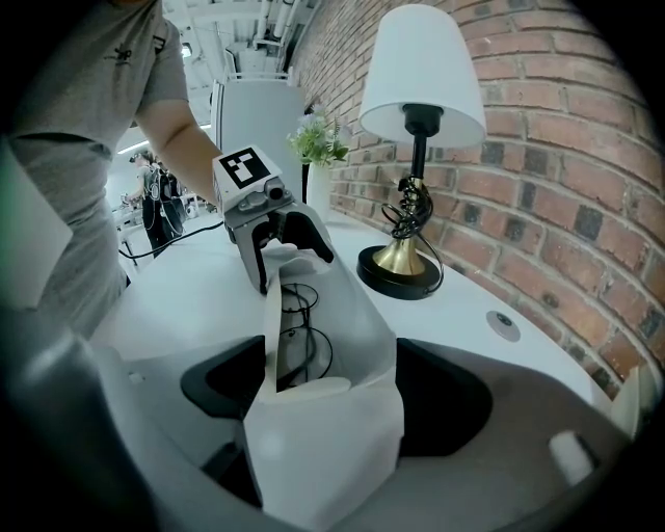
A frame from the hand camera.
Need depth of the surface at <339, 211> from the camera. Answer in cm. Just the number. 72.7
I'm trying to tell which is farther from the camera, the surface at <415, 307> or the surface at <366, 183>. surface at <366, 183>
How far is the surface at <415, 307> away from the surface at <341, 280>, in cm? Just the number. 10.6
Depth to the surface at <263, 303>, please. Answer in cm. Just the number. 17.9
